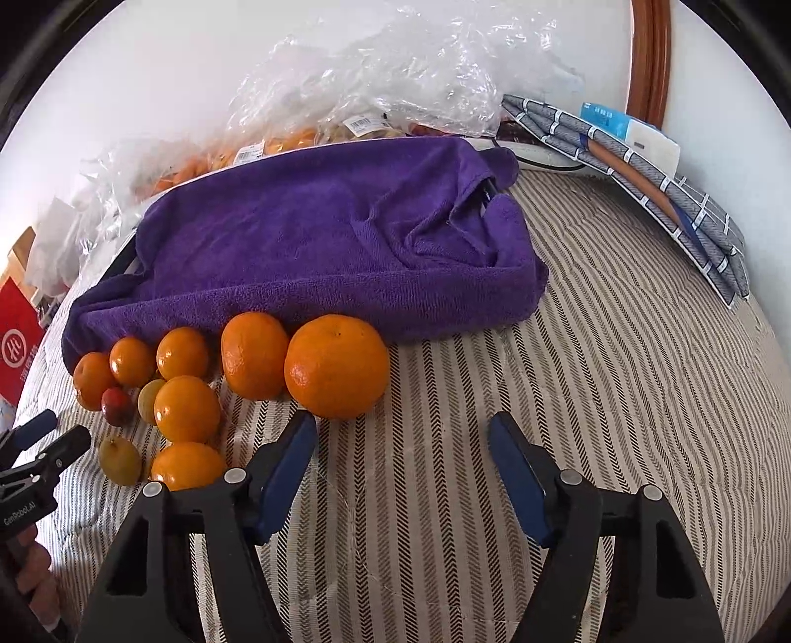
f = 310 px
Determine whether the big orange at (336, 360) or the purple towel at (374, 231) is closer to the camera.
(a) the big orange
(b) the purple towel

a

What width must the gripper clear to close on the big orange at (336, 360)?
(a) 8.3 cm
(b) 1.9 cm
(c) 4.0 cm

c

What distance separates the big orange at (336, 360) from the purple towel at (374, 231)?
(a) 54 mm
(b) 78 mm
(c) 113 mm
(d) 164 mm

c

